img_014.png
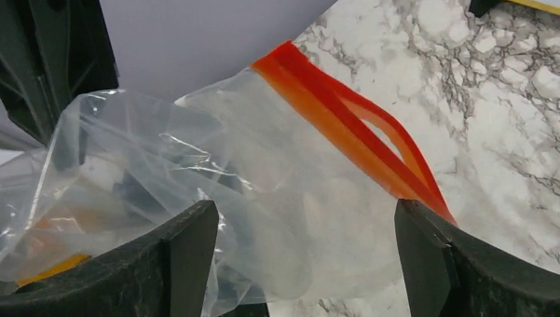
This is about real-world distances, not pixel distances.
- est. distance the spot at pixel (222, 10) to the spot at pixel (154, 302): 65cm
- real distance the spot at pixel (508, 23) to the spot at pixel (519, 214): 22cm
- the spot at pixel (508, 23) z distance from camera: 40cm
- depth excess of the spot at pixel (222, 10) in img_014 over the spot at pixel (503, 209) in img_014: 35cm
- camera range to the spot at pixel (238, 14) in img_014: 68cm
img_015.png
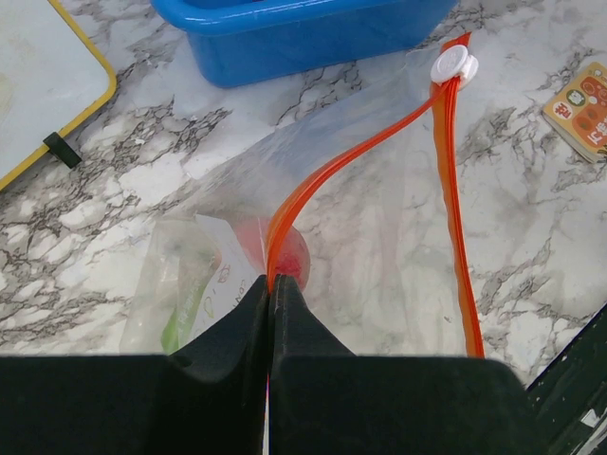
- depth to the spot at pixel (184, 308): 34cm
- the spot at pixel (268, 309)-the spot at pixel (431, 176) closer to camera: the spot at pixel (268, 309)
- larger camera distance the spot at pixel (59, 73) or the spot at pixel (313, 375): the spot at pixel (59, 73)
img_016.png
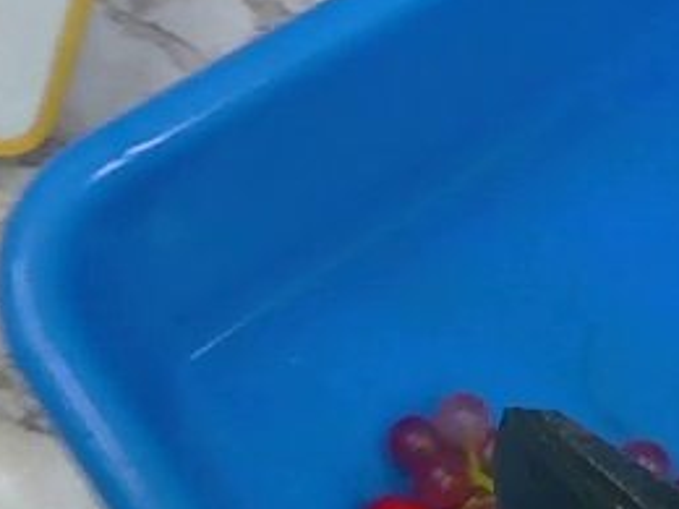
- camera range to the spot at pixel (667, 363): 41cm
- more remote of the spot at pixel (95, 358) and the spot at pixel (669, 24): the spot at pixel (669, 24)
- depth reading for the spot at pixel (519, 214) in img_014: 31cm
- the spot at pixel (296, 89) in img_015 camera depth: 42cm
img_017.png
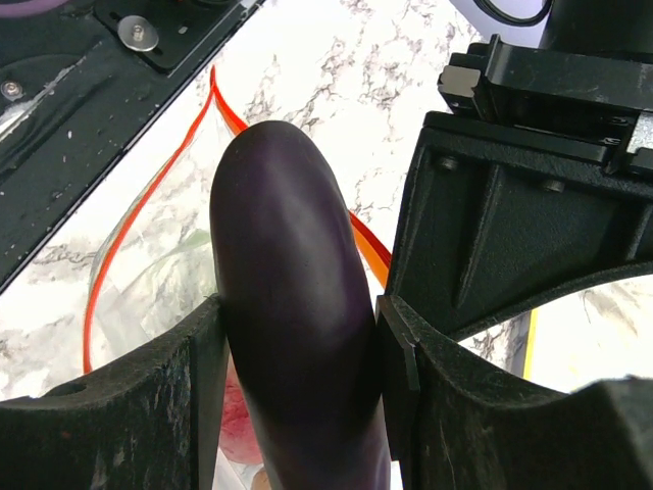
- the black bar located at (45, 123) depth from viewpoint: 31cm
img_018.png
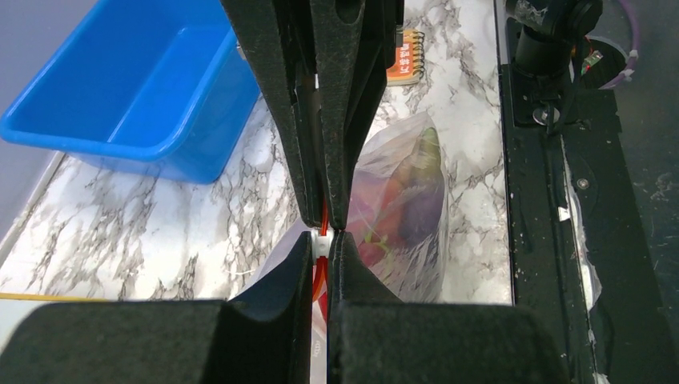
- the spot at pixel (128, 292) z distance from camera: 44cm
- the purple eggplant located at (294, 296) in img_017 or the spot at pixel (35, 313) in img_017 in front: the purple eggplant located at (294, 296) in img_017
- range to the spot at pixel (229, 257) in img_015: 36cm
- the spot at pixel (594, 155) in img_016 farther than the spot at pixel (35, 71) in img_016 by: 7cm
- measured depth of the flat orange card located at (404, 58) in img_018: 51cm
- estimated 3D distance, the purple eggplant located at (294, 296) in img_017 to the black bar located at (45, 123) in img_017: 28cm
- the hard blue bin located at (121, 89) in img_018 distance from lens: 59cm
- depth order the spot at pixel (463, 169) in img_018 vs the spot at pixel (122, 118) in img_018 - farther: the spot at pixel (122, 118) in img_018
